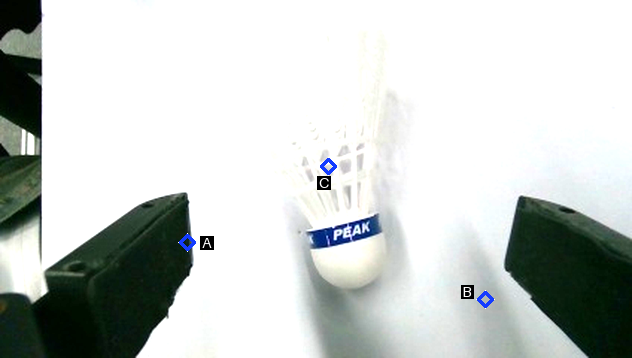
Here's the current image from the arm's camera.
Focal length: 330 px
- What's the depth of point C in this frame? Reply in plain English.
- The camera sees point C at a depth of 11.4 cm.
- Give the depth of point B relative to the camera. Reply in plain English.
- The photo places point B at a depth of 11.2 cm.
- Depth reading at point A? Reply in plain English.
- Point A appears at a camera distance of 8.5 cm.
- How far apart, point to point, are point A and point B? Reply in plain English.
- The segment joining point A and point B has a length of 10.0 cm.
